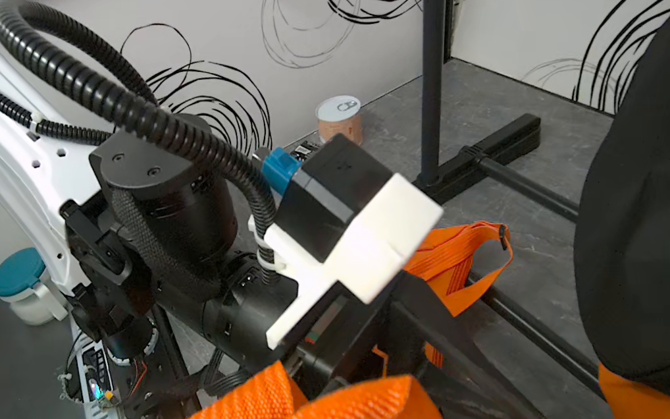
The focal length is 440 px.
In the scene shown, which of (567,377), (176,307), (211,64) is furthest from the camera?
(211,64)

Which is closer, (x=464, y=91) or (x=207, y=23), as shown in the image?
(x=207, y=23)

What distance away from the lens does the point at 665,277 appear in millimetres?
319

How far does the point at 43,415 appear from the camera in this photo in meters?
0.475

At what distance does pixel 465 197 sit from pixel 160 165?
0.558 m

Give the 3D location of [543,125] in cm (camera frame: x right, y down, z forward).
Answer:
(30.5, -11.7, 78.5)

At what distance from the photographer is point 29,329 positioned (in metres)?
0.574

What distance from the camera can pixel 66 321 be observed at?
1.903ft

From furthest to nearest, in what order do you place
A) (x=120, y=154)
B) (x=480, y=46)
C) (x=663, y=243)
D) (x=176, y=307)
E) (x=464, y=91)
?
(x=480, y=46), (x=464, y=91), (x=663, y=243), (x=176, y=307), (x=120, y=154)

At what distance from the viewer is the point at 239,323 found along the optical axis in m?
0.222

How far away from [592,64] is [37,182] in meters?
0.832

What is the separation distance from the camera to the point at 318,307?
19.1 cm

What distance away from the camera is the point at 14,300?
0.535 metres

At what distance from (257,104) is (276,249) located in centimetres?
70.7

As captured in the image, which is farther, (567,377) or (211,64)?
(211,64)

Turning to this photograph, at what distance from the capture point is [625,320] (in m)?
0.324

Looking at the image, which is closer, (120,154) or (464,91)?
(120,154)

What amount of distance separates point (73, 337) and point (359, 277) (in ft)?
1.869

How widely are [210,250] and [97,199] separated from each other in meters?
0.107

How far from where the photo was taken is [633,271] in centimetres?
33.7

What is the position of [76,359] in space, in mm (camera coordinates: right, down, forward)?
(-351, 190, 528)

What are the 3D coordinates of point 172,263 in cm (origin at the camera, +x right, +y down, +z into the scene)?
(-8.4, 2.6, 21.4)

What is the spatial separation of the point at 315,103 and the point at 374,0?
201 millimetres
